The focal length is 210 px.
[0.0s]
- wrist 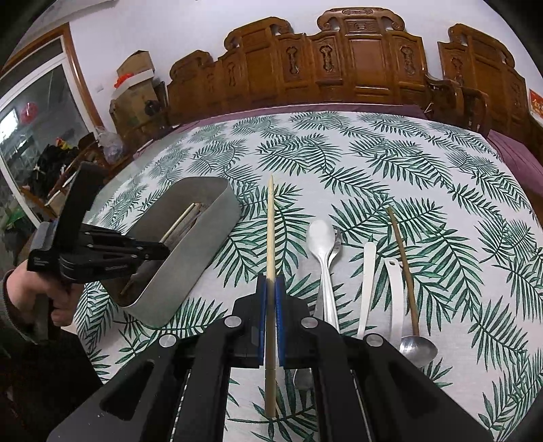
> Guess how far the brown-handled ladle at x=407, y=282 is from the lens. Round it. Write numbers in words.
Sixteen centimetres.
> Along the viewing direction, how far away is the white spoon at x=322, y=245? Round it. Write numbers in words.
Twenty centimetres.
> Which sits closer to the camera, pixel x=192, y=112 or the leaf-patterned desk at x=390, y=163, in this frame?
The leaf-patterned desk at x=390, y=163.
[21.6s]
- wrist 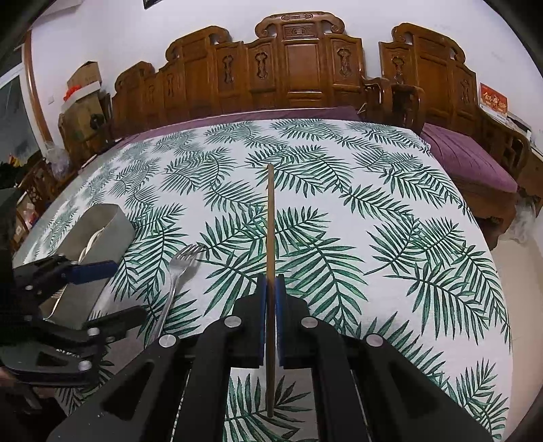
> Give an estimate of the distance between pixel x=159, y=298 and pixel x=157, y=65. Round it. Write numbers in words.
One hundred seventy-four centimetres.
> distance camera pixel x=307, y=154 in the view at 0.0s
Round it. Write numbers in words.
Thirty-eight centimetres.
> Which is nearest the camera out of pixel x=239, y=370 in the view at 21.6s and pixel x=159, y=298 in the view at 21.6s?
Pixel x=239, y=370 in the view at 21.6s.
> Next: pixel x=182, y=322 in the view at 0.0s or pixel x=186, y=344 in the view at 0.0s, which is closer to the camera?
Pixel x=186, y=344 in the view at 0.0s.
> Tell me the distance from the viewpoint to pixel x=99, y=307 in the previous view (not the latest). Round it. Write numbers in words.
Twenty-three centimetres.
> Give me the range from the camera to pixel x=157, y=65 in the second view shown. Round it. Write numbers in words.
One hundred five centimetres.
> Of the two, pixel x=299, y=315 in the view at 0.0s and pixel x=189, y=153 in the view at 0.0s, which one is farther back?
Pixel x=189, y=153 in the view at 0.0s.
